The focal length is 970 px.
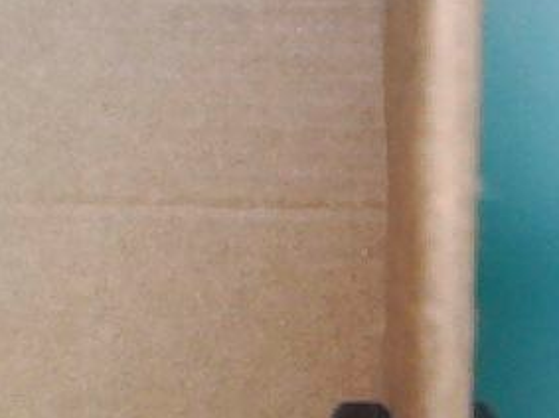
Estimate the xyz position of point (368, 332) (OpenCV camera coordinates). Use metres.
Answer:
(0.016, 0.022, 0.171)

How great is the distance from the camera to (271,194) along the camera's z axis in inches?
6.78

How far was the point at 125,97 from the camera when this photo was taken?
175 millimetres

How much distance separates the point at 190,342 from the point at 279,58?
0.05 m

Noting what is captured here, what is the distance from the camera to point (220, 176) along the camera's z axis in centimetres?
17.4

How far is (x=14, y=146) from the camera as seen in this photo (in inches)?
7.13

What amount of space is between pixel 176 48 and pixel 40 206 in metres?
0.04

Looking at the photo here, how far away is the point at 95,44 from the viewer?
175 millimetres

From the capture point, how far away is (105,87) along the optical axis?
17.6 cm

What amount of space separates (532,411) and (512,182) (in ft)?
0.14

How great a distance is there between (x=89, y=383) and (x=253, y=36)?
0.229 ft

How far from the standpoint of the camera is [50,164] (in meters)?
0.18

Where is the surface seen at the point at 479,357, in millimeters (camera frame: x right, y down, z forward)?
(37, 28, 179)

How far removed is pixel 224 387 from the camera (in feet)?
0.58

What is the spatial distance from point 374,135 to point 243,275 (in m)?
0.03

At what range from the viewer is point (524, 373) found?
0.586 feet

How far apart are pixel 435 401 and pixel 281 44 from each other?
9.9cm

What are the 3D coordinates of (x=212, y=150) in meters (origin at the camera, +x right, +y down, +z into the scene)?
(-0.012, -0.010, 0.173)
